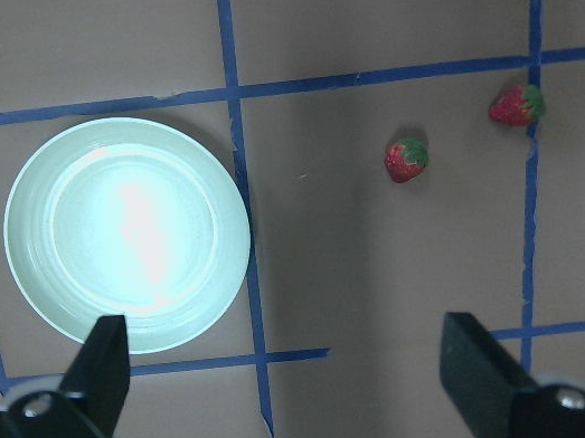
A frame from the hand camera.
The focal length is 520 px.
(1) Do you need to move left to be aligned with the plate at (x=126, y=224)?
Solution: Yep.
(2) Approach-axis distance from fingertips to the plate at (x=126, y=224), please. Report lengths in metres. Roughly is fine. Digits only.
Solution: 0.27
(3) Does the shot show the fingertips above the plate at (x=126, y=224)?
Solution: Nope.
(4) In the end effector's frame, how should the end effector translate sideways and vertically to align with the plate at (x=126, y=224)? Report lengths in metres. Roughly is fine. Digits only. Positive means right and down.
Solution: -0.12, 0.04
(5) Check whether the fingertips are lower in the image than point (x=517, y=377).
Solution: Nope.
